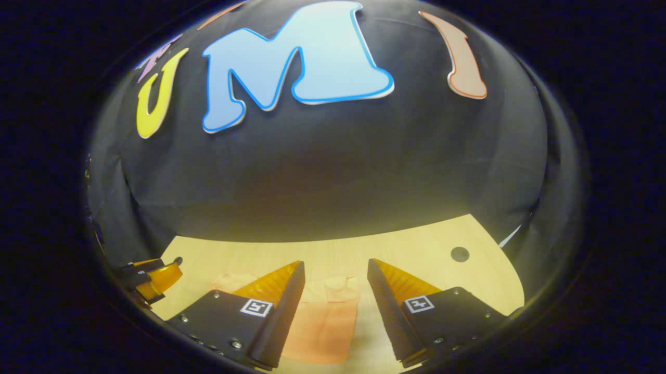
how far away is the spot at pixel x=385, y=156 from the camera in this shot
Around 29.2 cm.
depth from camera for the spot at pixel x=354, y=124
Around 25.5 cm.
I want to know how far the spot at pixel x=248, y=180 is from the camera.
Around 31.5 cm.
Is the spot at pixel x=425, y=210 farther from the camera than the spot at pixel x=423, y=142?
Yes.
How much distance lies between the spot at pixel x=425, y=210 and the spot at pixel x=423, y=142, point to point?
Around 20.9 cm.
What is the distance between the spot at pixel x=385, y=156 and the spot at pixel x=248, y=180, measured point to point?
Around 27.8 cm.
